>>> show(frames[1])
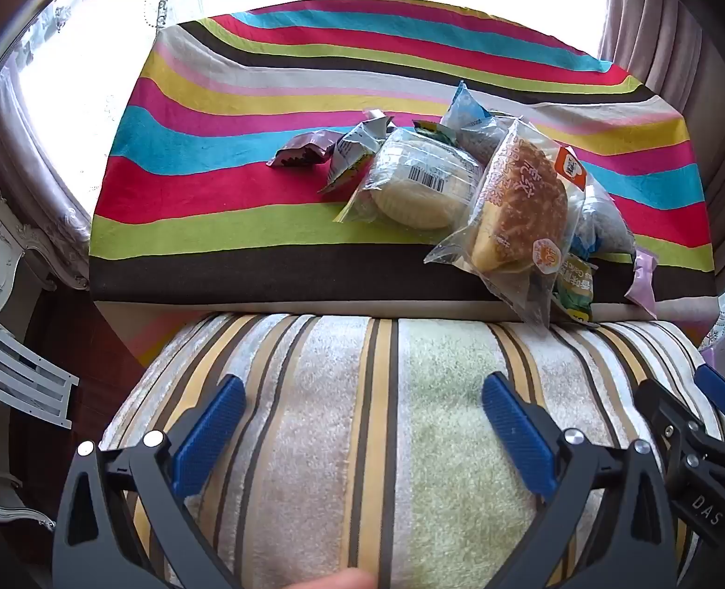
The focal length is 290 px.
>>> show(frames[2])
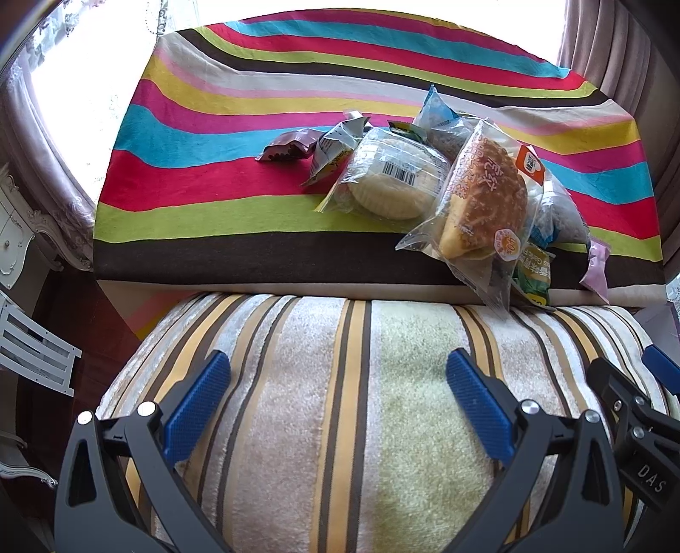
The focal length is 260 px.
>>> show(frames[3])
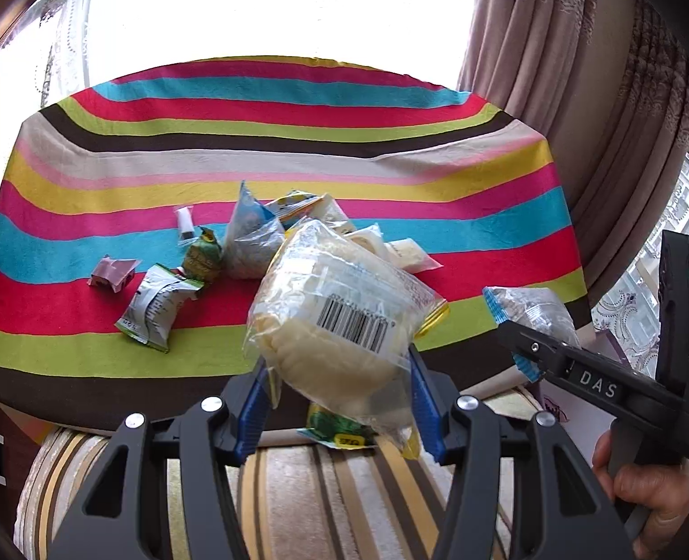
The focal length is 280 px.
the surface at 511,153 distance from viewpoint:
37.2cm
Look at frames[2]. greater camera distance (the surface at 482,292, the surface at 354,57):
the surface at 354,57
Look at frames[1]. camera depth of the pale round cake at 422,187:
16.9cm
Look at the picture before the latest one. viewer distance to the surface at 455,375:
9.8cm
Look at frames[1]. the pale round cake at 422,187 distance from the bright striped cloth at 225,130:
26.8cm
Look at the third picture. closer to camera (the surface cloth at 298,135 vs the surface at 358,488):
the surface at 358,488
